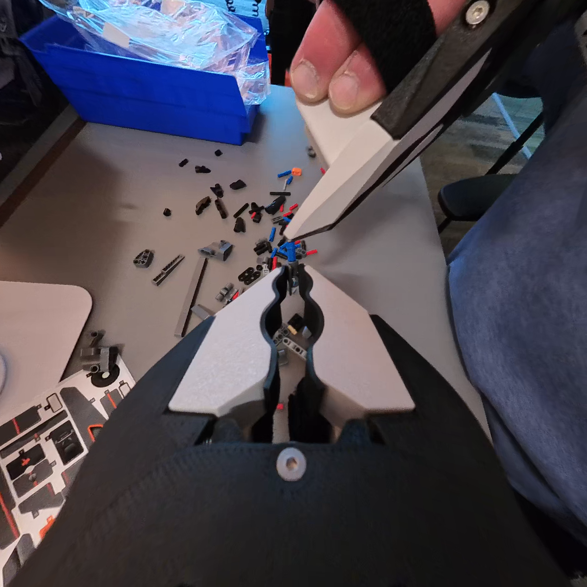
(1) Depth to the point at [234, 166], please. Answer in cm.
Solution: 39.8 cm
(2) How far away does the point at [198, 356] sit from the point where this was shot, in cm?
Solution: 7.8 cm
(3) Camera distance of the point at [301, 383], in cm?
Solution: 25.3 cm
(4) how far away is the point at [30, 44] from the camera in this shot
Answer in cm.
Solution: 32.4 cm
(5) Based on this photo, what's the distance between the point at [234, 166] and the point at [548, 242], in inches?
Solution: 15.8 in
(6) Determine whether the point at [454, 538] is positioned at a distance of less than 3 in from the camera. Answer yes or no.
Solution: yes
